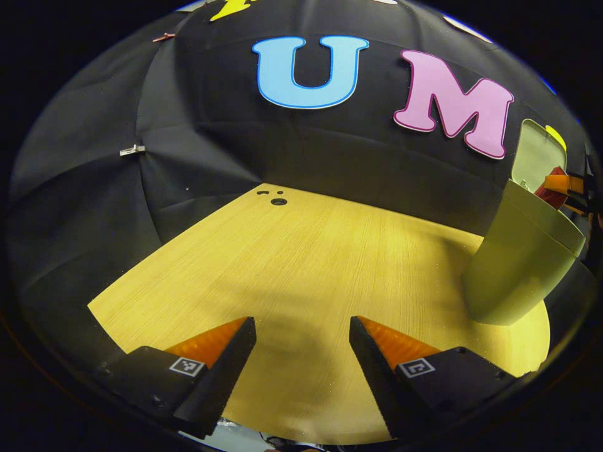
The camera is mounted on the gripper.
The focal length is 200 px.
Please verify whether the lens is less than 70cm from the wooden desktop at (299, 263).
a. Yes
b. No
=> a.
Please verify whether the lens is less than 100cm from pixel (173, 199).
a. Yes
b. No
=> a.
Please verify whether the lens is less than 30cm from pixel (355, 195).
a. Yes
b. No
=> b.
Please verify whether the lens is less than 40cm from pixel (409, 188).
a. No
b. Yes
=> a.
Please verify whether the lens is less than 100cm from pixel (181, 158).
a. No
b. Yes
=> b.
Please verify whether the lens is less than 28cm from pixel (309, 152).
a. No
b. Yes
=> a.
